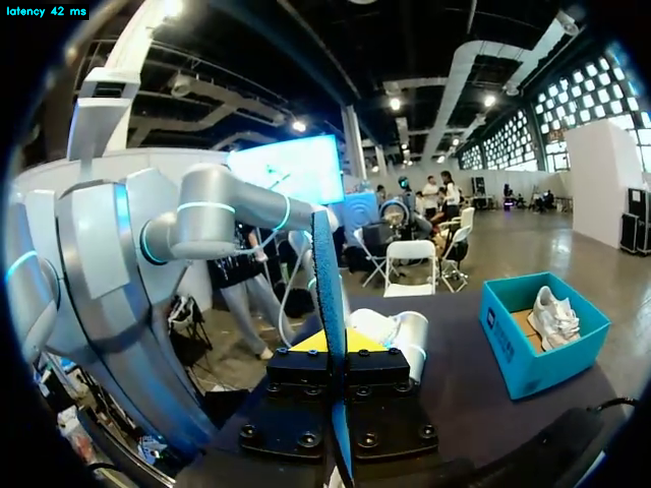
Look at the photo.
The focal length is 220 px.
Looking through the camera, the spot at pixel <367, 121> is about 6.06 m away.
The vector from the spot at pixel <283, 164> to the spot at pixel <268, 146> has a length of 0.23 m.
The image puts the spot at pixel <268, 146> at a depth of 1.71 m.
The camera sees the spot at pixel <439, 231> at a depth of 2.81 m.
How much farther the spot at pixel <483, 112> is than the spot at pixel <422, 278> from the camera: 2.04 m.
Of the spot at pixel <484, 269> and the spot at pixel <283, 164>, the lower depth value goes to the spot at pixel <283, 164>.
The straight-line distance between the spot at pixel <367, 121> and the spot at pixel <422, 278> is 5.62 m.
